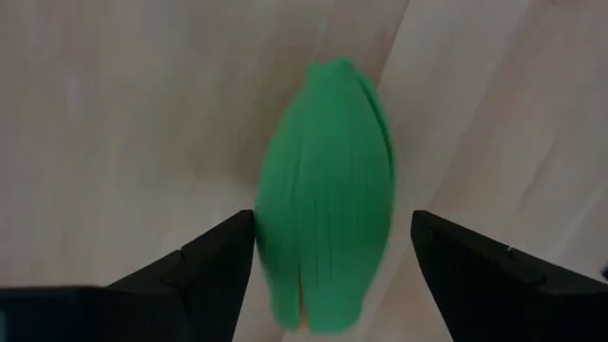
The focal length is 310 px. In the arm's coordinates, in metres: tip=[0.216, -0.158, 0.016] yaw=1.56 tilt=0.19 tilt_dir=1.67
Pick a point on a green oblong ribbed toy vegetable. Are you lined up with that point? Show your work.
Green oblong ribbed toy vegetable: at (328, 194)
Where the gripper would land: (334, 227)
Offset right in the picture: about -0.005 m
Offset up in the picture: about 0.018 m
Picture right, in the arm's axes = (cos(yaw), sin(yaw)) = (cos(1.56), sin(1.56)) = (0.011, 1.000)
Picture up, in the arm's axes = (-sin(yaw), cos(yaw)) = (-1.000, 0.011)
Move = offset right * picture right + offset up * picture up = -0.005 * (0.011, 1.000) + 0.018 * (-1.000, 0.011) = (-0.018, -0.005) m
New position = tip + move = (0.216, -0.158) + (-0.018, -0.005) = (0.198, -0.163) m
Length of the move = sqrt((-0.018)^2 + (-0.005)^2) = 0.019 m
Lined up (within 0.02 m)? 0.019 < 0.02, so yes
